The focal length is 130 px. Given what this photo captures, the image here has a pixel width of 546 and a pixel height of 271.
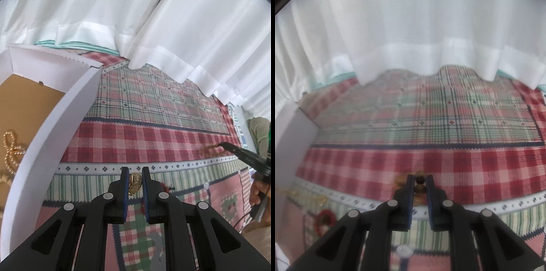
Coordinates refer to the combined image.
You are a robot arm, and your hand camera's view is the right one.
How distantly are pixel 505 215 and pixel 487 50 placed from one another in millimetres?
325

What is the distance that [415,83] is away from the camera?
295 millimetres

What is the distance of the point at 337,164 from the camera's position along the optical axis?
221mm

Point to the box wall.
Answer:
(286, 142)

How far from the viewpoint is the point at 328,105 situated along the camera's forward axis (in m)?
0.350

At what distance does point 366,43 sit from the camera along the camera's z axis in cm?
25.9

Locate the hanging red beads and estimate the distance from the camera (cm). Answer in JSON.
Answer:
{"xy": [325, 221], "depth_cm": 15.5}

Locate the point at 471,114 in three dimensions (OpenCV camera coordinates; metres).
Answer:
(0.113, -0.041, 0.217)

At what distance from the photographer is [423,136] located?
214 millimetres

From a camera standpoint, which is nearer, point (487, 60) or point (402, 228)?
point (402, 228)

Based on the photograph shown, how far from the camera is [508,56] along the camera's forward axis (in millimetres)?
217

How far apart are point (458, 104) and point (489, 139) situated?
0.300 ft

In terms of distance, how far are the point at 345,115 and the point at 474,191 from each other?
0.317m

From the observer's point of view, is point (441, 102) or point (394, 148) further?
point (441, 102)

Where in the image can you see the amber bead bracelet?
(419, 188)

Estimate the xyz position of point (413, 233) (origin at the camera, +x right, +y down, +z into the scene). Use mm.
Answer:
(2, 131, 135)

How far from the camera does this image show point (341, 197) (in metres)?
0.184

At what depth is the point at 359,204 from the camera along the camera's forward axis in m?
0.172

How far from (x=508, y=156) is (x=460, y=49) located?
288mm
